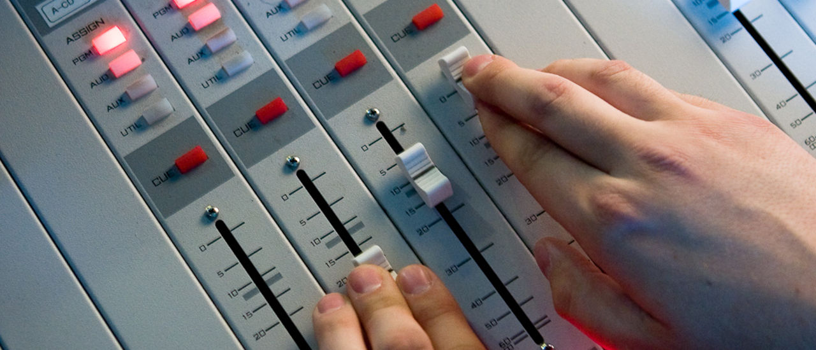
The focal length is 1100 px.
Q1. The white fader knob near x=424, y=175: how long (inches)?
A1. 0.9 in

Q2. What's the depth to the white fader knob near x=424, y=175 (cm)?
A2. 40.5 cm

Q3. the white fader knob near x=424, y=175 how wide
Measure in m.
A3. 0.011 m

